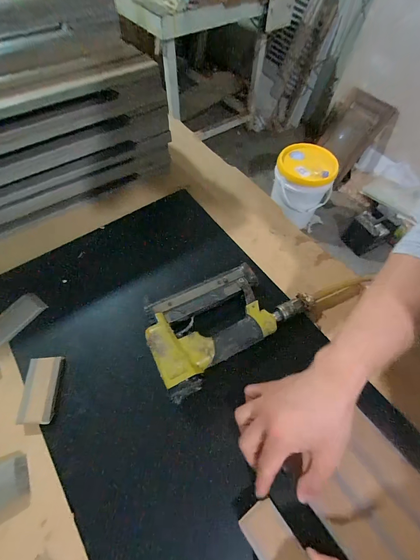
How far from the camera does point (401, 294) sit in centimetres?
28.6

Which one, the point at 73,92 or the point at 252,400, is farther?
the point at 73,92

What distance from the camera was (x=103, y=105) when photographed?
1.292ft

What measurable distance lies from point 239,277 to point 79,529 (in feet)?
1.160

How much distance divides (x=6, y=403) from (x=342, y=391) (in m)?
0.409

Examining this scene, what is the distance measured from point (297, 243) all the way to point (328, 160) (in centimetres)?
111.1

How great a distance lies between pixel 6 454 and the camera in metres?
0.320

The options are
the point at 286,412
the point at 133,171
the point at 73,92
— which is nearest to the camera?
the point at 286,412

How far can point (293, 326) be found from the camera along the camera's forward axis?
39.1cm

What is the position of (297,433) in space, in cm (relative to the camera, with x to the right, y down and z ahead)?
(8.6, 15.1, 26.3)

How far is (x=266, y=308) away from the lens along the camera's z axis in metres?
0.394

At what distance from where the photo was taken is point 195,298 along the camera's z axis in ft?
1.299

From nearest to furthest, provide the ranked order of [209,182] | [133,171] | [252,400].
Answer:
[252,400]
[133,171]
[209,182]

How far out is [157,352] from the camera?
0.344 meters

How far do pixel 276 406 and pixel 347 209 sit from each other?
182.2 cm

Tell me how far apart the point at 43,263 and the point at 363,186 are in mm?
1920

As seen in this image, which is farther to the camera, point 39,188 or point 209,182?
point 209,182

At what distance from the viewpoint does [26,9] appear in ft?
1.172

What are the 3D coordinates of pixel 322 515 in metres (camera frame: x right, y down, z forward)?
(0.120, 0.250, 0.283)

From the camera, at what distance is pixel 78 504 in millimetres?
300

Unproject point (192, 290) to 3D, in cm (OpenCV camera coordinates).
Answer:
(-2.6, 1.5, 39.9)

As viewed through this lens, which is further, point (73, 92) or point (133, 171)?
point (133, 171)

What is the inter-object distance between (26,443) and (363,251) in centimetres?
161.7
